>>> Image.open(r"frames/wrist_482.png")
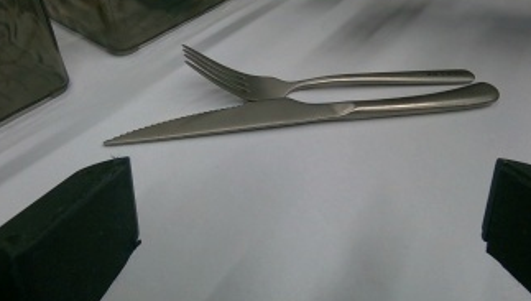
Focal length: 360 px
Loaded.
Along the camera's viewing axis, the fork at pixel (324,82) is 216mm out.
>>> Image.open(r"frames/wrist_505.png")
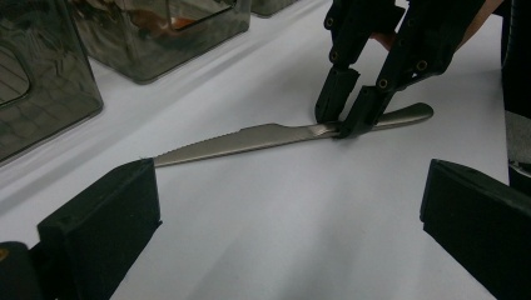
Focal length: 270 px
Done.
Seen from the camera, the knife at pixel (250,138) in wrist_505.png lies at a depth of 185mm.
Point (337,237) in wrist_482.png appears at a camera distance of 150mm.
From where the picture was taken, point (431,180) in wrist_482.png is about 176mm away.
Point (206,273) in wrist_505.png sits 125mm from the camera.
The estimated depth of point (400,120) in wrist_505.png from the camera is 214mm.
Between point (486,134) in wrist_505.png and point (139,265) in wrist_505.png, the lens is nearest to point (139,265) in wrist_505.png.
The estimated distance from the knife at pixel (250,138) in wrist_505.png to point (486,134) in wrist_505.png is 195mm.
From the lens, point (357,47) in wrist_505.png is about 176mm away.
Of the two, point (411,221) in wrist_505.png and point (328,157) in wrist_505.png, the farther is point (328,157) in wrist_505.png.
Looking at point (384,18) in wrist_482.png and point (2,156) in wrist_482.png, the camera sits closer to point (2,156) in wrist_482.png.
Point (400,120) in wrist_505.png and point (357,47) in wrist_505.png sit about 75mm from each other.
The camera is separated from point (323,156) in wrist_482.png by 179mm.
